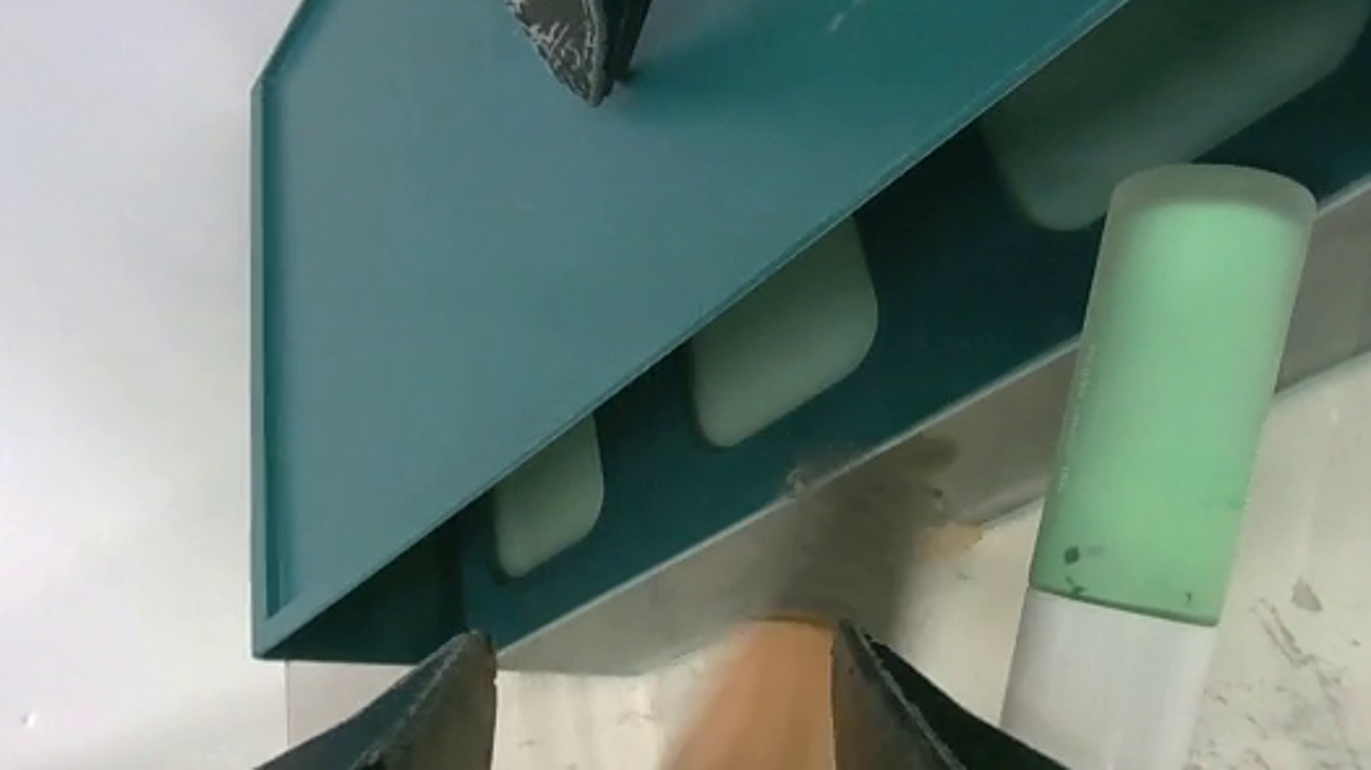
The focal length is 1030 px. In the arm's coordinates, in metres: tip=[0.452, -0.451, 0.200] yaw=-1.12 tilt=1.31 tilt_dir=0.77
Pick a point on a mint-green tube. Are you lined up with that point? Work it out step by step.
Mint-green tube: at (1168, 403)
Where the gripper would land if it went straight down: (1203, 719)
Error right in the picture ≈ 0.050 m, ignoring height (the point only appears left of the landing spot because of the viewpoint)
Error up in the picture ≈ 0.040 m
Picture right, in the arm's axes = (cos(yaw), sin(yaw)) = (cos(-1.12), sin(-1.12)) = (0.436, -0.900)
Picture up, in the arm's axes = (-sin(yaw), cos(yaw)) = (0.900, 0.436)
Move = error right · picture right + error up · picture up = 0.050 · (0.436, -0.900) + 0.040 · (0.900, 0.436) = (0.058, -0.028) m
New position = tip + move = (0.452, -0.451) + (0.058, -0.028) = (0.510, -0.479) m
Length of the move = √(0.058² + (-0.028)²) = 0.064 m
Lined up (within 0.02 m)? 0.064 ≥ 0.02, so no
